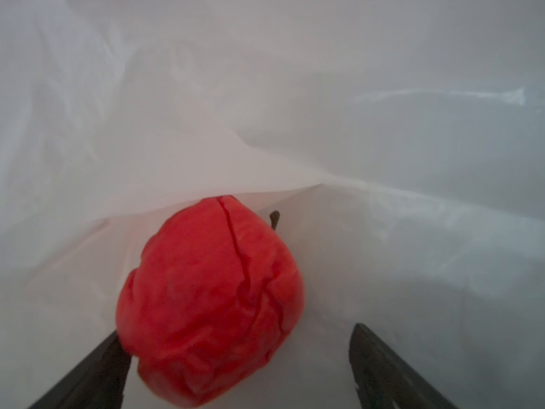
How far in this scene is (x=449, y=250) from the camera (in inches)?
4.36

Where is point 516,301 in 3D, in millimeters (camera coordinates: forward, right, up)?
(99, 87, -33)

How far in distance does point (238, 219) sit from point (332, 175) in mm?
74

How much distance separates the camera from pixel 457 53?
14.8 cm

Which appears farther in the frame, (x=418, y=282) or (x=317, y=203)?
(x=317, y=203)

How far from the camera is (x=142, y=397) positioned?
0.127 metres

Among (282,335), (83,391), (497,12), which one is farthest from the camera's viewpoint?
(497,12)

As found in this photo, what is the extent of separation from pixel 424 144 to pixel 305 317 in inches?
4.01

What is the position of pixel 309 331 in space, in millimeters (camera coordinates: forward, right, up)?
(115, 16, -56)

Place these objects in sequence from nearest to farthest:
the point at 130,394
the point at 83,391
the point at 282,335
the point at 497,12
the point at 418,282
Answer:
1. the point at 83,391
2. the point at 282,335
3. the point at 418,282
4. the point at 130,394
5. the point at 497,12

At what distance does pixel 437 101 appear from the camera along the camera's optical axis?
140 mm

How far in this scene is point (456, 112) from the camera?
134 millimetres

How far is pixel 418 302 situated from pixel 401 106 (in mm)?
99

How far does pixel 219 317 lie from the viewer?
74mm

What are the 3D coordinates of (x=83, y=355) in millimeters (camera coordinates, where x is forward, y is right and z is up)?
(146, -129, -97)

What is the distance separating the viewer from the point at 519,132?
0.121 metres

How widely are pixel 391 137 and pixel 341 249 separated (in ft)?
0.215

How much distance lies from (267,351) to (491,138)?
0.134 meters

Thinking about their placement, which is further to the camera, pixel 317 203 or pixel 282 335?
pixel 317 203

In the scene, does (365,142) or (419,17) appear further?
(419,17)

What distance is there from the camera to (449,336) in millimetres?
100

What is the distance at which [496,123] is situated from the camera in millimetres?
125

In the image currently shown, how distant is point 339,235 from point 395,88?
9.3 centimetres
